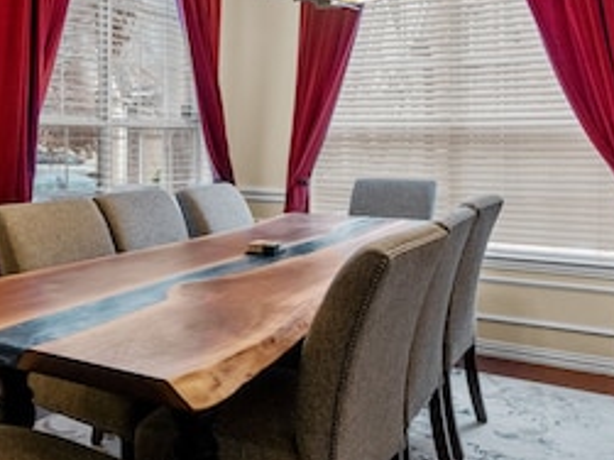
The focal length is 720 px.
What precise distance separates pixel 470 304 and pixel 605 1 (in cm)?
187

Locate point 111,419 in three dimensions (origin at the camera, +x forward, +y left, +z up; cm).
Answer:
(211, 57, -54)

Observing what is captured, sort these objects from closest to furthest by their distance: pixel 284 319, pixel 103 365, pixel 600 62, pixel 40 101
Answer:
pixel 103 365 < pixel 284 319 < pixel 40 101 < pixel 600 62

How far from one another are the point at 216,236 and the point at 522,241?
1.89 metres

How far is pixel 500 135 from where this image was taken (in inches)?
166

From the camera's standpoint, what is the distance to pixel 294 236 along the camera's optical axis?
3.18 m

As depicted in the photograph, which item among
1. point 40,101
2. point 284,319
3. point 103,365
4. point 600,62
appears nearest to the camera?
point 103,365

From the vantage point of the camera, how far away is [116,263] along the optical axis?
2430mm

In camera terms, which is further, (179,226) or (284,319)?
(179,226)

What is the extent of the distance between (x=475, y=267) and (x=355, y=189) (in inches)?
56.2

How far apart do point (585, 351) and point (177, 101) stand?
2634 millimetres

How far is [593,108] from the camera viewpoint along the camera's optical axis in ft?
12.7

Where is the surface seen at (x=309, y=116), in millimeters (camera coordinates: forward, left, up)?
(4575, -3, 729)

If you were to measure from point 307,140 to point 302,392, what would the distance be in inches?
120

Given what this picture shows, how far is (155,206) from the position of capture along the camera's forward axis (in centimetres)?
310

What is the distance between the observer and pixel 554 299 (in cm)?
411

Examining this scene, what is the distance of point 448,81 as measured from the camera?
14.1 feet

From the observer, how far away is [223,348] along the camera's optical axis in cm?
158

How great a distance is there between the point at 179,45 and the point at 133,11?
449 millimetres

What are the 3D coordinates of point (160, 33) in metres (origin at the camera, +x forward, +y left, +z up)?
(4.16, 0.88, 1.18)

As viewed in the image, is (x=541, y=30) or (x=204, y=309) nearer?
(x=204, y=309)

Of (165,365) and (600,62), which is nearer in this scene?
(165,365)

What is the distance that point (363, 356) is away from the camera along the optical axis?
1714mm
